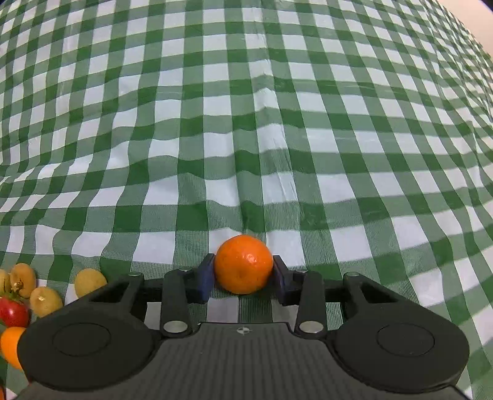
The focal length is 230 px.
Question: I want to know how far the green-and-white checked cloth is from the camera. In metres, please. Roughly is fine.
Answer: In this image, the depth of the green-and-white checked cloth is roughly 0.24 m.

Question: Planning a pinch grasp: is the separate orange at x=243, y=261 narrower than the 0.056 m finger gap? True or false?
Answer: true

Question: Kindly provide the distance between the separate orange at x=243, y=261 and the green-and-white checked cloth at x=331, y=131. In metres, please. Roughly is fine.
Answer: The separate orange at x=243, y=261 and the green-and-white checked cloth at x=331, y=131 sit about 0.19 m from each other.

